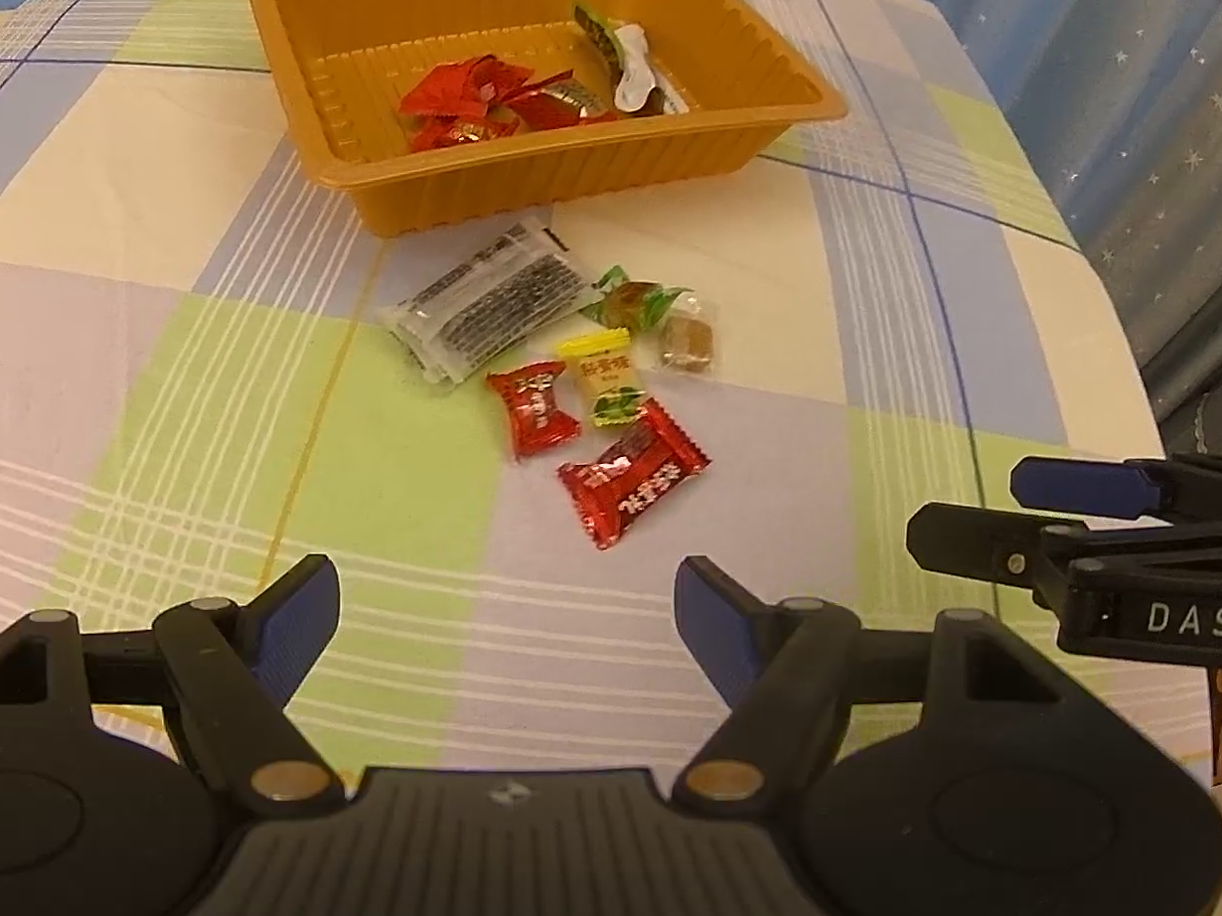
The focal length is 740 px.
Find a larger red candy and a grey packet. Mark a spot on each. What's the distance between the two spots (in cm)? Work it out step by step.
Larger red candy: pixel (632, 486), depth: about 26.2 cm
Grey packet: pixel (488, 312), depth: about 28.8 cm
Gap across the image: about 8.3 cm
Depth gap = 28.8 - 26.2 = 2.6 cm
Distance = sqrt(gap across the image^2 + depth gap^2) = sqrt(8.3^2 + 2.6^2) = 8.7 cm
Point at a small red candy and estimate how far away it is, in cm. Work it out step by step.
Position in the image: (534, 409)
Edge pixels: (523, 367), (547, 450)
Apparent size = sqrt((547 - 523)^2 + (450 - 367)^2) = 86 px
Real size: about 3.4 cm
Distance from the camera = focal length * real size / apparent size = 740 * 3.4 / 86 = 29.3 cm
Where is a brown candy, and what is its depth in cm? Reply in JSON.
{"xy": [687, 345], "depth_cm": 30.4}
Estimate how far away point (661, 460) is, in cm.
27.2
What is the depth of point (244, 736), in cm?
6.6
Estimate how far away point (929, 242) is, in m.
0.386
